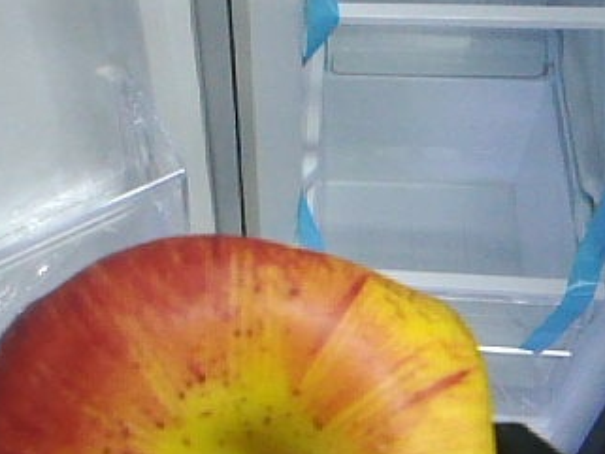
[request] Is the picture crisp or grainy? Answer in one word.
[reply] Grainy
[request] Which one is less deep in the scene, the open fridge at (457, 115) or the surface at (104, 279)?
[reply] The surface at (104, 279)
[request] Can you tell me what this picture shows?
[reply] A red and yellow apple is held close to the camera in front of an open, mostly empty fridge with strips of blue tape inside.
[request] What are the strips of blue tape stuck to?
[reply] The inside of the fridge
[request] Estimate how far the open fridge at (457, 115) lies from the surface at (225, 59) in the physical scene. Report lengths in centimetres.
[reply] Around 68.3 cm
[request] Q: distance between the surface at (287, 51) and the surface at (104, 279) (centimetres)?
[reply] Around 57.5 cm
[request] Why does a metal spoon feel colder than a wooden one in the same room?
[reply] Metal conducts heat away from your hand faster than wood does.
